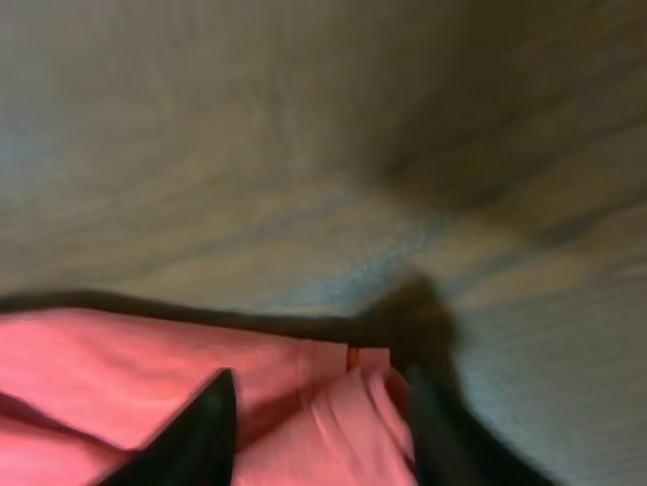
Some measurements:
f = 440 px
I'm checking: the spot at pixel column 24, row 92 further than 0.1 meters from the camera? Yes.
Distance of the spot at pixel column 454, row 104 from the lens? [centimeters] Approx. 16 centimeters.
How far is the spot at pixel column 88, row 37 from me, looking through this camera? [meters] Approx. 0.20 meters.
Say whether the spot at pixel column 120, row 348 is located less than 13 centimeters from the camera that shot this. No.
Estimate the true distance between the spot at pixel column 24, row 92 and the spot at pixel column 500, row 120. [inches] Approx. 9 inches.
